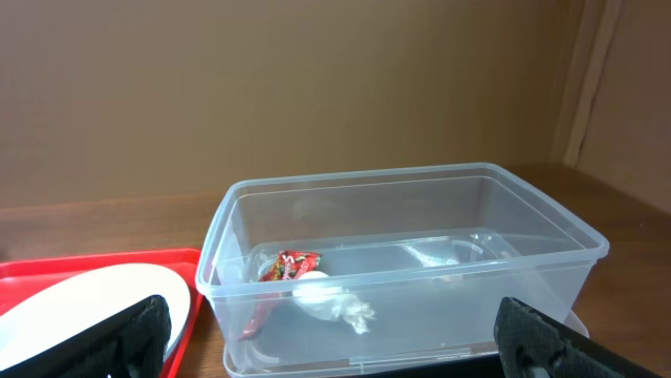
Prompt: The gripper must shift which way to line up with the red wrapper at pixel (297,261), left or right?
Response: left

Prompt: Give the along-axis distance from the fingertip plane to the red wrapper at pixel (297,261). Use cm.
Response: around 24.9 cm

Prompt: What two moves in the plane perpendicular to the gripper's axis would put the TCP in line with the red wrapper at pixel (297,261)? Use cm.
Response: 4.2 cm to the left, then 16.9 cm down

